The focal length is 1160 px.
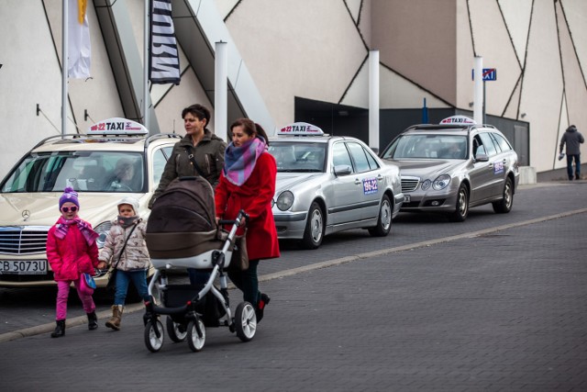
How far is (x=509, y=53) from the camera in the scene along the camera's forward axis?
137 ft

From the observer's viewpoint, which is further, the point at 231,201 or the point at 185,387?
the point at 231,201

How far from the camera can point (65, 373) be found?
7.51 meters

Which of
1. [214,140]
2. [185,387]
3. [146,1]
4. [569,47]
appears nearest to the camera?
[185,387]

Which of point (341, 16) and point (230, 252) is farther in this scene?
point (341, 16)

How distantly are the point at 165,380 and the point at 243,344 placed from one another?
1402mm

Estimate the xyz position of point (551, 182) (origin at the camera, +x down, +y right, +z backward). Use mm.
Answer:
(-482, 9051, -40531)

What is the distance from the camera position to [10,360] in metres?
8.09

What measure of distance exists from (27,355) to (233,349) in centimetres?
148

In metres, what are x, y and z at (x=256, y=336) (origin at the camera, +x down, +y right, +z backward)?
(1.07, -0.28, -8.84)

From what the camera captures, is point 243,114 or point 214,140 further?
point 243,114

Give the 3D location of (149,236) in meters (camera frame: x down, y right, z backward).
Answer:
(0.28, -1.01, -8.14)

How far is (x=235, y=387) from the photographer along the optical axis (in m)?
6.85

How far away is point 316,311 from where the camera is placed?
1008 centimetres

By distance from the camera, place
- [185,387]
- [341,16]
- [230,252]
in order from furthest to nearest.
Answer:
1. [341,16]
2. [230,252]
3. [185,387]

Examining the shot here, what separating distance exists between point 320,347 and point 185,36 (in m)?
18.0

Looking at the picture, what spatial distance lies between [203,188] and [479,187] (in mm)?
13844

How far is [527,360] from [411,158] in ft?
47.3

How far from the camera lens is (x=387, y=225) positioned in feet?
59.2

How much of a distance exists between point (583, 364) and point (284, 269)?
255 inches

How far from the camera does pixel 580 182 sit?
38.9 metres

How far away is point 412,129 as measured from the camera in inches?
901

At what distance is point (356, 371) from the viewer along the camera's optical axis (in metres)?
7.28
